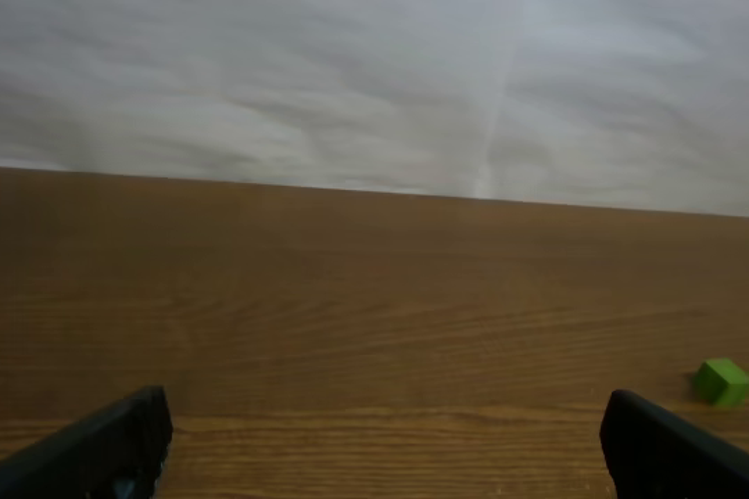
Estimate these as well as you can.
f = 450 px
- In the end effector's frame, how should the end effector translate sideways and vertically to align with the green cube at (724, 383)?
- 266 mm to the right, 176 mm down
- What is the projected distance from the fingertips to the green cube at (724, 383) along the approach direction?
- 206 mm
